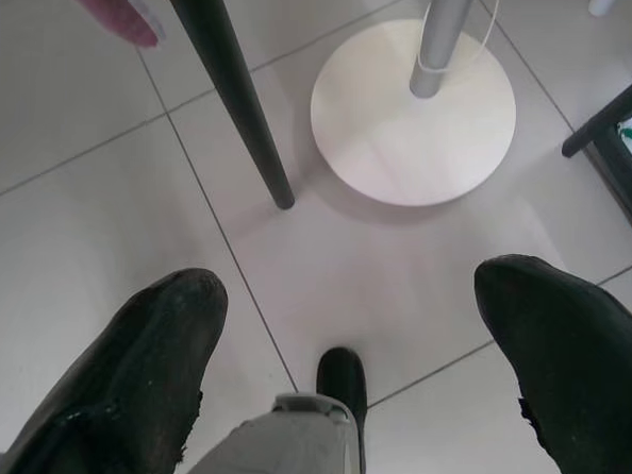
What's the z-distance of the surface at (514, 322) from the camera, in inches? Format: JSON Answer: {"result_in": 3.4}
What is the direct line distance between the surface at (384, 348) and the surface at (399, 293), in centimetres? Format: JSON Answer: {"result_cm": 8.3}
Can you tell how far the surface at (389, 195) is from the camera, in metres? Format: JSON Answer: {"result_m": 0.619}
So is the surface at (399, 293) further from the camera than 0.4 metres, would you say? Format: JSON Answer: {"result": true}
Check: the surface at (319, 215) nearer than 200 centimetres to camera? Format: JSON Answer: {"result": true}
